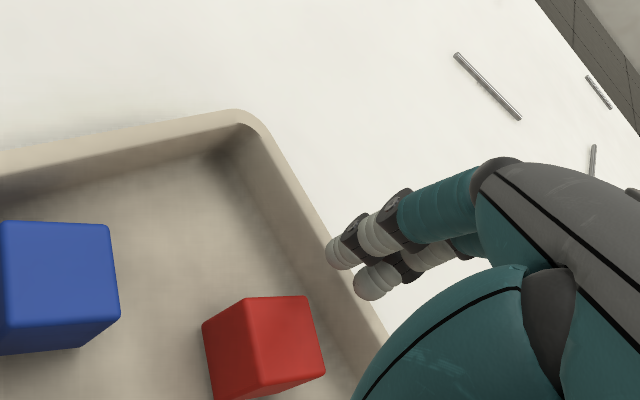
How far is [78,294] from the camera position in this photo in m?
0.143

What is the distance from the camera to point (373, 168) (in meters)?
0.321

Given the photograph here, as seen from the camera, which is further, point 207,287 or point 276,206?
point 276,206

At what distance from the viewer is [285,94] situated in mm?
297

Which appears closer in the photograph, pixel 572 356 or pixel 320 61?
pixel 572 356

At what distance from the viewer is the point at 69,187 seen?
182 mm

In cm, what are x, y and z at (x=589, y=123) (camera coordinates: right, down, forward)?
(32.7, -9.3, 68.6)

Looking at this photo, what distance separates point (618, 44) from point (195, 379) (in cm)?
695.8

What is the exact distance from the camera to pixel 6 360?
15.2 cm

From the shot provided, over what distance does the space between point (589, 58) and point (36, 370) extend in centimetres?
536.1

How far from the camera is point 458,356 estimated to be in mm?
74

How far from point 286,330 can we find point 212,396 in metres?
0.034

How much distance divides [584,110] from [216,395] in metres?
0.652

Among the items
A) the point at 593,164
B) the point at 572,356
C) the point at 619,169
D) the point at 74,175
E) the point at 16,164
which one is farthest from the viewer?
the point at 619,169

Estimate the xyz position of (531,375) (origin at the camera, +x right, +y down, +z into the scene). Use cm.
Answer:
(2.7, 2.2, 7.1)

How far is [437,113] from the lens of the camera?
0.411 m

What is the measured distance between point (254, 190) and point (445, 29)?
0.337m

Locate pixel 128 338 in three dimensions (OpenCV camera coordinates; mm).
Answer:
(-60, 43, 177)

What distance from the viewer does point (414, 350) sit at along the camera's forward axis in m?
0.079

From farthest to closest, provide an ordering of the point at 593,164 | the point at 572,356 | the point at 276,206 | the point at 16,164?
the point at 593,164 → the point at 276,206 → the point at 16,164 → the point at 572,356

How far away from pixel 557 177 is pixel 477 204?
0.017 m

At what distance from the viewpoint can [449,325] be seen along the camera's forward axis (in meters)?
0.077

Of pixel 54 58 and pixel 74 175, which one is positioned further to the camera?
pixel 54 58
